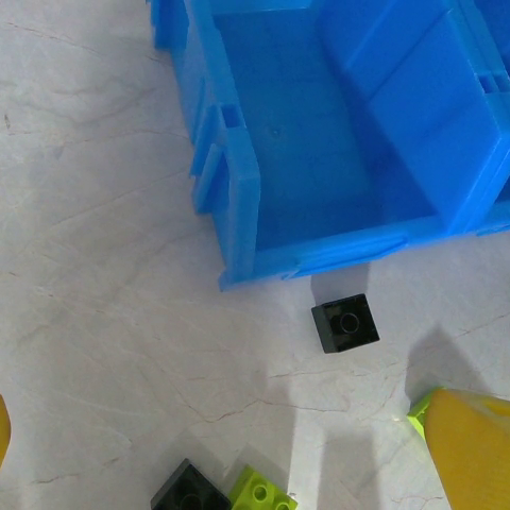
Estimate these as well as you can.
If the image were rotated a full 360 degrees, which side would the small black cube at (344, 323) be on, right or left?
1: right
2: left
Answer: 1
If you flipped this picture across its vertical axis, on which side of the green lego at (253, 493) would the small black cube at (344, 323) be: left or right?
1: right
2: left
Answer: 2
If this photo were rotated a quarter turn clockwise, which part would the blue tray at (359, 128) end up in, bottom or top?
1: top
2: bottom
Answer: 2
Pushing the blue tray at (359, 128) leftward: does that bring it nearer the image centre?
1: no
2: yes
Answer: 2
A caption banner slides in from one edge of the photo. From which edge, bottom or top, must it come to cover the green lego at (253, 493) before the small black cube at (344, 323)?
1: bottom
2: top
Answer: 1
